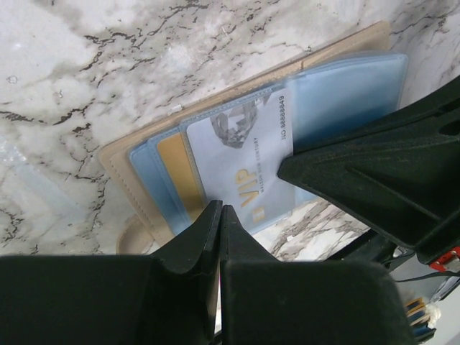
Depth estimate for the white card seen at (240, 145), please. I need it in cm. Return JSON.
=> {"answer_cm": 14.1}
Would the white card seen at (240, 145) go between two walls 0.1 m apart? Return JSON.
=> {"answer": true}
